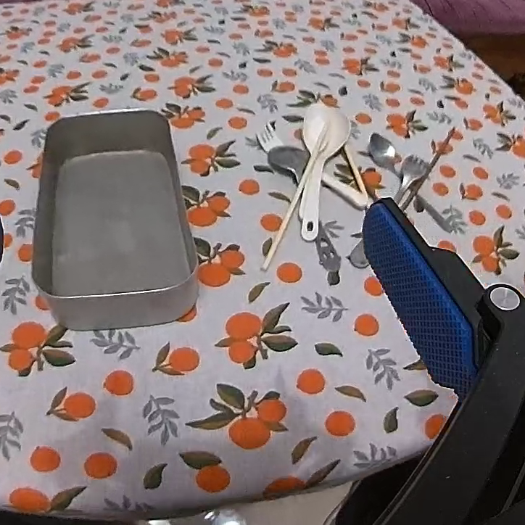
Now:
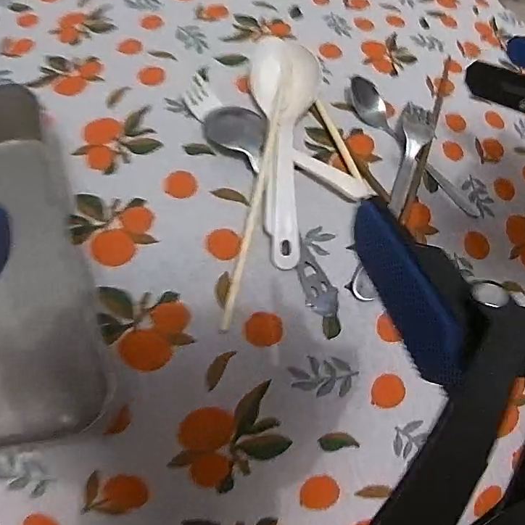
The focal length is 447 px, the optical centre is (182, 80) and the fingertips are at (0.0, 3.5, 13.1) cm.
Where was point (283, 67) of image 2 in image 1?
[325, 125]
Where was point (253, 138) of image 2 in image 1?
[299, 165]
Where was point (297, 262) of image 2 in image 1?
[316, 237]
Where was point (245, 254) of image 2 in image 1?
[284, 229]
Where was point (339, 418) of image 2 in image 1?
[330, 335]
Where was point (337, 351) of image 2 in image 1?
[335, 293]
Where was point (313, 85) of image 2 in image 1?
[344, 137]
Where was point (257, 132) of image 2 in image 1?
[302, 162]
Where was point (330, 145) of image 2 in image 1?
[350, 175]
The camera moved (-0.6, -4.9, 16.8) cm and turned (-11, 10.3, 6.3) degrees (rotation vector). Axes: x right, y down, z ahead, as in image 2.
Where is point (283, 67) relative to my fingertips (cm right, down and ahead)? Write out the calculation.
Same point in image 1: (325, 125)
Lens distortion: too large to triangulate
Depth ≈ 32.9 cm
Right of the camera ≈ 7.6 cm
Down from the camera ≈ -0.9 cm
From the fingertips = (right, down, depth) - fingertips = (7.6, -0.9, 32.9) - (0.0, 3.5, 13.1) = (7.6, -4.4, 19.8) cm
Between the fingers? no
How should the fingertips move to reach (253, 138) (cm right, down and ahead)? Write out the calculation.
Same point in image 1: (299, 165)
Lens distortion: small
Without the rotation = (299, 165) rotated by (11, -10.3, -6.3) degrees = (219, 69)
Parallax in y = 69 - 138 = -69 px
Pixels from centre = 69 - 80 = -11 px
Depth = (focal length * move down - pixels from centre * move ahead) / parallax = (447 * (-4.9) - (-11) * 16.8) / (-69) = (-2190.3 - (-184.8)) / (-69) = -2005.5 / (-69) = 29.1 cm
Right of the camera ≈ 4.7 cm
Down from the camera ≈ 3.9 cm
From the fingertips = (right, down, depth) - fingertips = (4.7, 3.9, 29.1) - (0.0, 3.5, 13.1) = (4.7, 0.4, 16.0) cm
Between the fingers? no
